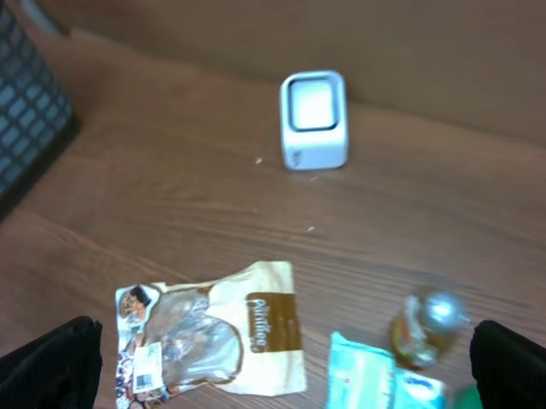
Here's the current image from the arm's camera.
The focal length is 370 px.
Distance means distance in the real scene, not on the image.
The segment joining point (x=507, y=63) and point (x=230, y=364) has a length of 49.5cm.
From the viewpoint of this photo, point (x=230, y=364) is 41.3cm away.
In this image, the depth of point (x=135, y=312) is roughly 47.5cm.
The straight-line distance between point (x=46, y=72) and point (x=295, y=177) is 40.1cm.
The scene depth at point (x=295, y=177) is 55.8cm.
